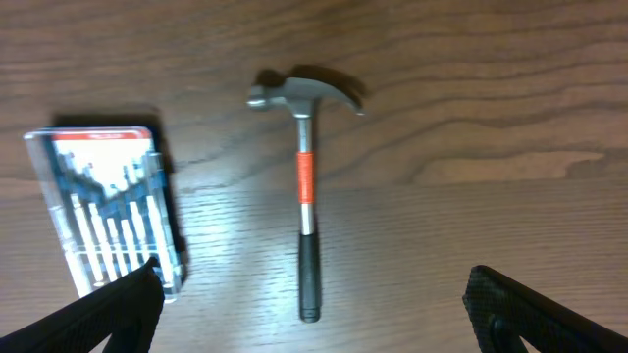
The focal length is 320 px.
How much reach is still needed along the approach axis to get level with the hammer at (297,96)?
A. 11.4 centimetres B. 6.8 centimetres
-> A
